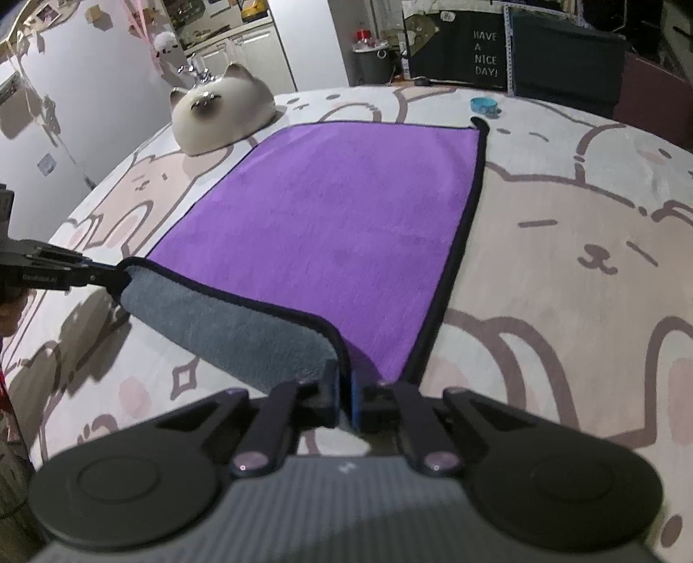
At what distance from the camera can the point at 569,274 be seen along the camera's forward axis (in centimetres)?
18.7

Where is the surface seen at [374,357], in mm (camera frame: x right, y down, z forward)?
(16, 36, 184)

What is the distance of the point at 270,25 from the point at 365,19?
2.196 ft

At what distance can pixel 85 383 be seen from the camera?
0.22 meters

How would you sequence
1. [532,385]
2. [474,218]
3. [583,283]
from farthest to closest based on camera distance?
[474,218]
[583,283]
[532,385]

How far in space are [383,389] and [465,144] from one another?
0.971ft

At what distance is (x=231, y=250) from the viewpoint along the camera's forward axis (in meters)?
0.27

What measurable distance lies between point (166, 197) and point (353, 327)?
35.4cm

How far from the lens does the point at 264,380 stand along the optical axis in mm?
175

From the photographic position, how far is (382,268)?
22.2 cm

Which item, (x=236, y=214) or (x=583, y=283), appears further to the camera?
(x=236, y=214)

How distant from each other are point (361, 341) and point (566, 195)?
8.96 inches

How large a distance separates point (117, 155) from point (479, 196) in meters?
1.12

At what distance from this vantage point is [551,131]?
0.30m

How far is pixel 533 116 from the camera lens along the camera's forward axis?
0.33 meters

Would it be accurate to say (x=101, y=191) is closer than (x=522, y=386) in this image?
No

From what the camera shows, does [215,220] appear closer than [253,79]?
Yes

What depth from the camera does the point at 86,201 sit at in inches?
20.51

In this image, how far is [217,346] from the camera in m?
0.20

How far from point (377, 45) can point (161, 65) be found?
56.32 inches

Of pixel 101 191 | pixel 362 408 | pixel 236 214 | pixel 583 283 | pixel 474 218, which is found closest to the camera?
pixel 362 408

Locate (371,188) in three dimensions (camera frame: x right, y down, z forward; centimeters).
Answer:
(2.2, -9.6, 27.8)

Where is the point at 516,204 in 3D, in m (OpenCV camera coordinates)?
(0.143, -0.076, 0.236)
